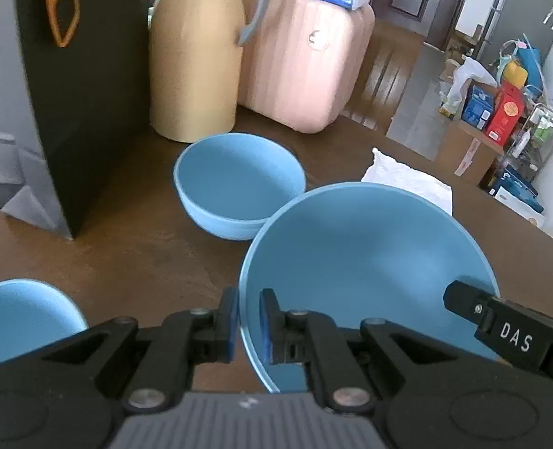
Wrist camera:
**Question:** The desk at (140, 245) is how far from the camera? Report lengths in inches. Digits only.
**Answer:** 15.5

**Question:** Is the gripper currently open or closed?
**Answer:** The gripper is open.

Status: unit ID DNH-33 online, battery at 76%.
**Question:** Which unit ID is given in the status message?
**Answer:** Unit ID DNH-33

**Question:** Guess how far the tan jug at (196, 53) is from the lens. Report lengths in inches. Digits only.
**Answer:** 16.5

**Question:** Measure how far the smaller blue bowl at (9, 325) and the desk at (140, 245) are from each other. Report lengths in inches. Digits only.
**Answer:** 7.3

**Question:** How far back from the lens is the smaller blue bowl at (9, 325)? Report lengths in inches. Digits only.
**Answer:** 10.0

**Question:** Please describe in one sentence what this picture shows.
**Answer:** The picture shows a black gripper above a brown surface holding several blue bowls, with a tan jug, a pink container and a piece of white paper nearby.

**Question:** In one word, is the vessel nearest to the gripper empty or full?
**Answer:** Empty

